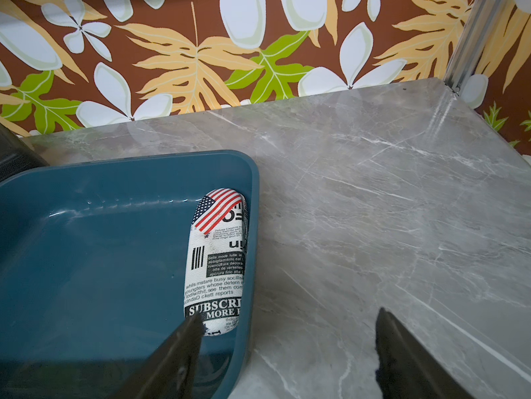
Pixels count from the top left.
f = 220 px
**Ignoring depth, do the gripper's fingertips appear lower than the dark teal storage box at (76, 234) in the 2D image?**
Yes.

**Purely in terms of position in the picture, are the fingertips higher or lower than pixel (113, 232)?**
The fingertips are lower in the picture.

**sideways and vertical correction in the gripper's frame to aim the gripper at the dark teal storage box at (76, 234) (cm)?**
You'd move 28.8 cm left and 9.0 cm down.

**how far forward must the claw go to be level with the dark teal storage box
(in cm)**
19.3 cm from the fingertips.

